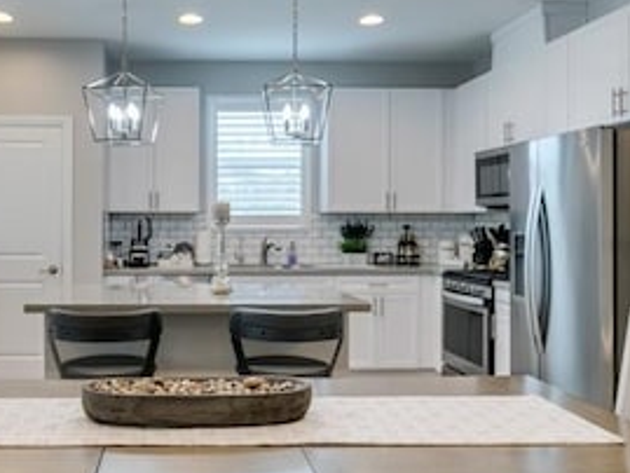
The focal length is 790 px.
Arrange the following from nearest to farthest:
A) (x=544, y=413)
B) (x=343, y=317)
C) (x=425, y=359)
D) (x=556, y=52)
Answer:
(x=544, y=413), (x=343, y=317), (x=556, y=52), (x=425, y=359)

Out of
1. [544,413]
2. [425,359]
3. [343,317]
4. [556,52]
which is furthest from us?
[425,359]

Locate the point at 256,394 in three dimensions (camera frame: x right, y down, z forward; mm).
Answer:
(-132, 341, 1711)

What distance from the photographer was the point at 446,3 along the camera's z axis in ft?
16.3

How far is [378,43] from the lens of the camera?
19.9 feet

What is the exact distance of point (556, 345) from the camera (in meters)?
4.19

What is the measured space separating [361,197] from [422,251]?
0.79m

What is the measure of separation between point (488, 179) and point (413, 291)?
114 centimetres

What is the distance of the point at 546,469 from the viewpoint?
1514 millimetres

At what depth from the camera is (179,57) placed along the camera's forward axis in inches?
248

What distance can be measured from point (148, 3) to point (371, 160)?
7.94ft

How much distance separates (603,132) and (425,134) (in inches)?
107

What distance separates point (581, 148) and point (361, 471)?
295 centimetres

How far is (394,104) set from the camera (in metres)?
6.49

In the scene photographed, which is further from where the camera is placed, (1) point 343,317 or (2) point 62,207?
(2) point 62,207

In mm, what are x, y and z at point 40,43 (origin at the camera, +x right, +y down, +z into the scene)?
(-2035, -1439, 5567)

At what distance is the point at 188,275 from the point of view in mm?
5872

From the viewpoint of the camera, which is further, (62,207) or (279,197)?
(279,197)

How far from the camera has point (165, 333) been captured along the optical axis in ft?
11.4

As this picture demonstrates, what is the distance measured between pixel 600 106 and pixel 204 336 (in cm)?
241

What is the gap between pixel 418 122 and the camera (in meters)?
6.52

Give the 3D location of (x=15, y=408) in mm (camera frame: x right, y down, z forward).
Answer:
(-713, 411, 1794)

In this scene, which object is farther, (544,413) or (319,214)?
(319,214)
